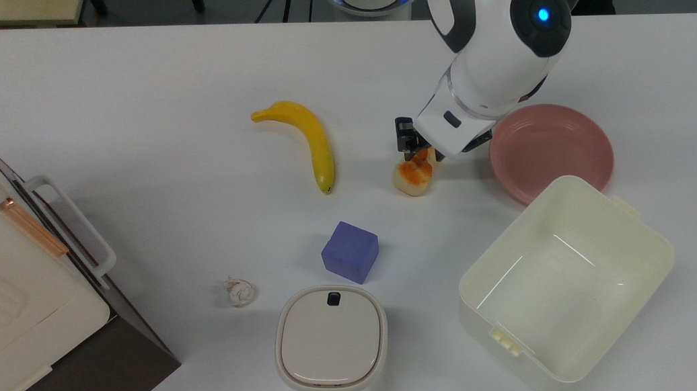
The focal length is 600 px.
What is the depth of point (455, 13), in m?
0.607
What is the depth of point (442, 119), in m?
0.679
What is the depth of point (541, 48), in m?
0.568
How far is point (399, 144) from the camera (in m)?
0.817
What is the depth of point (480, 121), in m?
0.684
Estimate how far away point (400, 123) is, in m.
0.787
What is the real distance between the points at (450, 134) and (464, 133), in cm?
1.6
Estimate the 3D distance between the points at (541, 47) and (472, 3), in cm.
8.8
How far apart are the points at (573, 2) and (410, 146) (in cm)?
28.9
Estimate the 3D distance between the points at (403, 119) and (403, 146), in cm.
4.8
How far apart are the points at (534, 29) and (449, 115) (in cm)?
14.9
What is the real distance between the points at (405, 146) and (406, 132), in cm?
4.1
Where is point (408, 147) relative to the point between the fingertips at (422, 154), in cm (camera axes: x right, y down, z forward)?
-2.0, -0.2, -5.2
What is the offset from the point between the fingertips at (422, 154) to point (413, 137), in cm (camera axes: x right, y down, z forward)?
-1.4, -1.6, -5.5
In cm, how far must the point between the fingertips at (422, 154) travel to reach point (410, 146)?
5.9
